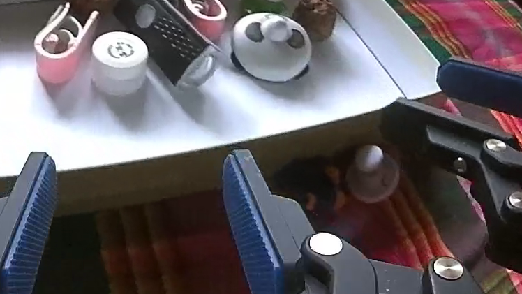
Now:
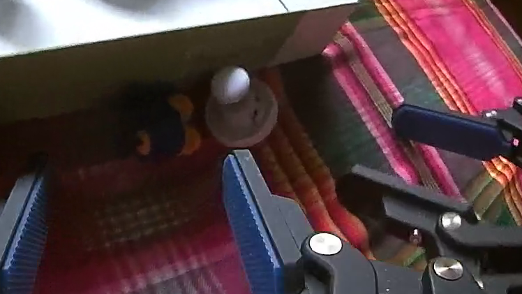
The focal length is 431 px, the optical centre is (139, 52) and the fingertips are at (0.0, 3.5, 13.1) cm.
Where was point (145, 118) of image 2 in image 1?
[311, 184]
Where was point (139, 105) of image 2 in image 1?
[305, 174]
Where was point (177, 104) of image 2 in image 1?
[330, 173]
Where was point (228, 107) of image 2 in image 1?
[366, 174]
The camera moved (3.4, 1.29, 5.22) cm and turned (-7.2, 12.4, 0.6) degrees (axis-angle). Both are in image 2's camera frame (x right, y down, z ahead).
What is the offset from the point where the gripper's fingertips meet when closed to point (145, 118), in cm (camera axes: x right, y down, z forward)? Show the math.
In image 1: (311, 184)
Lens distortion: too large to triangulate
Depth by eye: about 13.3 cm
Right of the camera = (x - centre x) * depth / focal length = (145 - 139) * 13.3 / 431 = 0.2 cm
Down from the camera = (y - centre y) * depth / focal length = (118 - 52) * 13.3 / 431 = 2.0 cm
Offset = (right, down, depth) - fingertips = (0.2, 2.0, 13.3) - (0.0, 3.5, 13.1) = (0.2, -1.5, 0.2) cm
If I closed now, would that point be between the fingertips? maybe
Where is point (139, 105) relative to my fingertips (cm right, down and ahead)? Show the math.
In image 1: (305, 174)
Lens distortion: too large to triangulate
Depth by eye: about 14.1 cm
Right of the camera = (x - centre x) * depth / focal length = (139 - 139) * 14.1 / 431 = 0.0 cm
Down from the camera = (y - centre y) * depth / focal length = (105 - 52) * 14.1 / 431 = 1.7 cm
Offset = (right, down, depth) - fingertips = (0.0, 1.7, 14.1) - (0.0, 3.5, 13.1) = (0.0, -1.8, 1.0) cm
If I closed now, would that point be between the fingertips? maybe
